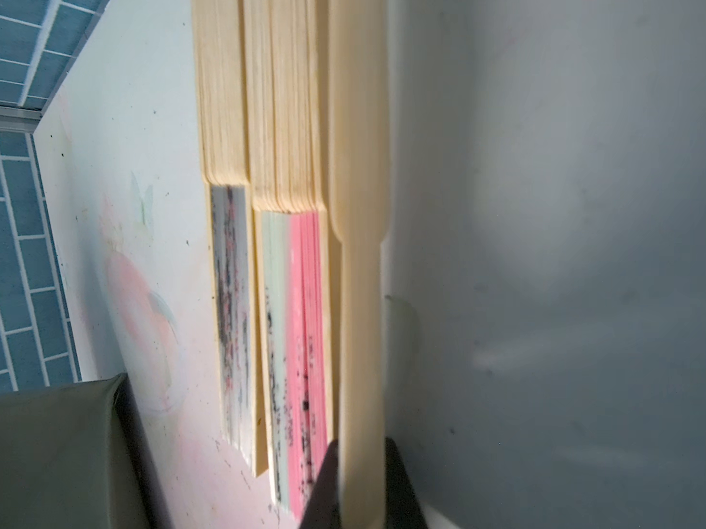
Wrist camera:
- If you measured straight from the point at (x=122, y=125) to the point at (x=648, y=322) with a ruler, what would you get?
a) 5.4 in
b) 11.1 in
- b) 11.1 in
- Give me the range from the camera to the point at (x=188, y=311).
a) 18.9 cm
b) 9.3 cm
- a) 18.9 cm
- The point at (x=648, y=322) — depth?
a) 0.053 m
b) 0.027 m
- a) 0.053 m
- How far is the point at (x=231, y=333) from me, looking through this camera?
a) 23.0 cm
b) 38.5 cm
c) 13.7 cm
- c) 13.7 cm
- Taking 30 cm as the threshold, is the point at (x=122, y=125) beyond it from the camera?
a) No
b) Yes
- a) No
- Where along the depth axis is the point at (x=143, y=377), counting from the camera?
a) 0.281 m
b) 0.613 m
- a) 0.281 m
